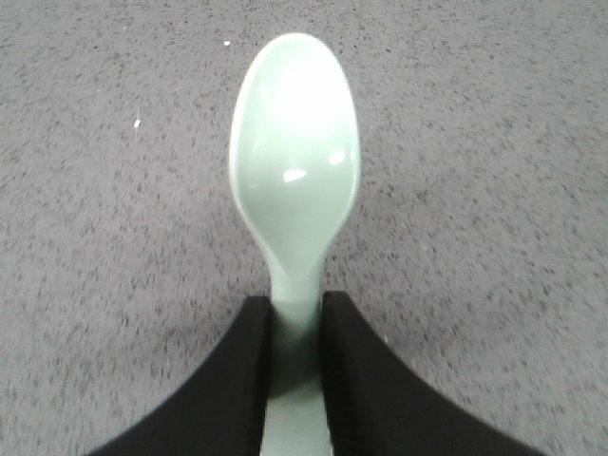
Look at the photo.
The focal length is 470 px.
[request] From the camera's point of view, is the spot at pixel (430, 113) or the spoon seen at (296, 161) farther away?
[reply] The spot at pixel (430, 113)
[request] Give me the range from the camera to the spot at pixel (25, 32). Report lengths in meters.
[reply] Around 0.350 meters
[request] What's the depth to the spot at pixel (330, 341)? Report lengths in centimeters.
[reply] Around 10.1 centimeters
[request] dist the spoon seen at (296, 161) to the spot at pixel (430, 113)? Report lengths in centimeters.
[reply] Around 22.9 centimeters
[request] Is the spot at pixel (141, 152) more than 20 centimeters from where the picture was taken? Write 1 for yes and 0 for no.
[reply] 1
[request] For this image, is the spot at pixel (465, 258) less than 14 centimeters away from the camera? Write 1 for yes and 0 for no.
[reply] 0
